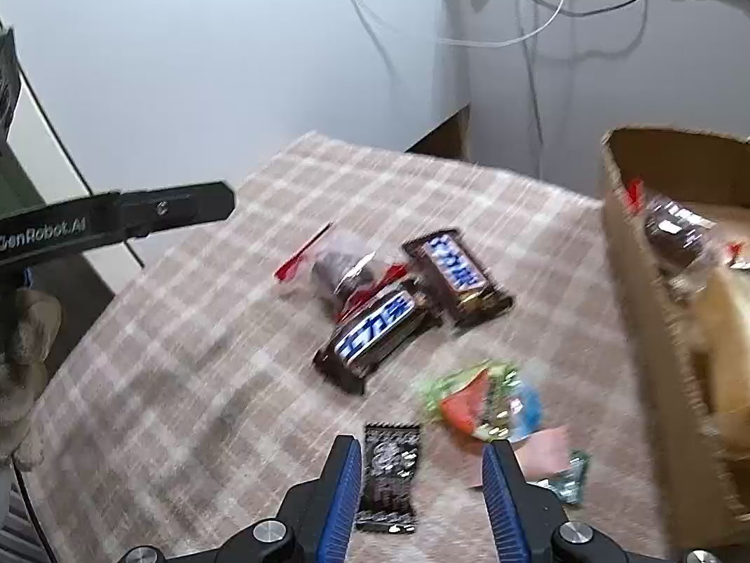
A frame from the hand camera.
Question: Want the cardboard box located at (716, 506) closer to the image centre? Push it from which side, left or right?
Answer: Right

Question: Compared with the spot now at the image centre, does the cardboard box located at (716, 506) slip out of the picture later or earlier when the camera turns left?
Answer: Earlier

